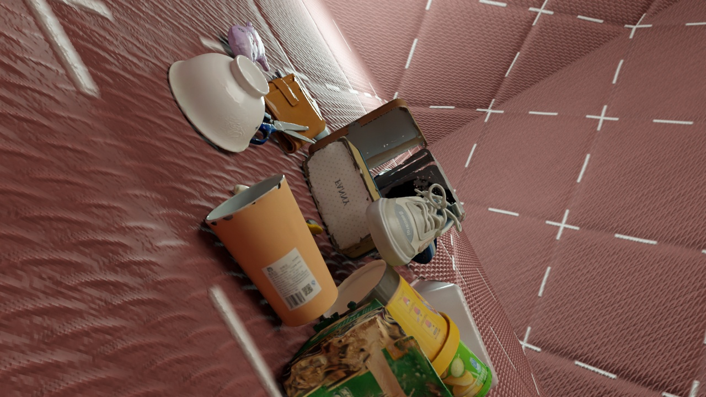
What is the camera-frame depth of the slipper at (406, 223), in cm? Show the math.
Edge pixels: (407, 181), (407, 264)
True size across the view: about 17.0 cm
Apparent size = 264 - 181 = 83 px
Focal length: about 510 px
Depth = focal length * true size / apparent size = 510 * 17.0 / 83 = 104.5 cm
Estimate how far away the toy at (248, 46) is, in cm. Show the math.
Edge pixels: (247, 22), (266, 71)
True size across the view: about 8.1 cm
Apparent size = sqrt((266 - 247)^2 + (71 - 22)^2) = 53 px
Depth = focal length * true size / apparent size = 510 * 8.1 / 53 = 77.9 cm
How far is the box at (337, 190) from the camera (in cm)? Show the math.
Edge pixels: (324, 145), (370, 253)
True size across the view: about 17.3 cm
Apparent size = sqrt((370 - 324)^2 + (253 - 145)^2) = 117 px
Depth = focal length * true size / apparent size = 510 * 17.3 / 117 = 75.4 cm
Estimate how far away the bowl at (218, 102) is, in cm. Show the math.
Edge pixels: (169, 87), (269, 87)
True size across the view: about 10.8 cm
Apparent size = 269 - 169 = 100 px
Depth = focal length * true size / apparent size = 510 * 10.8 / 100 = 55.1 cm
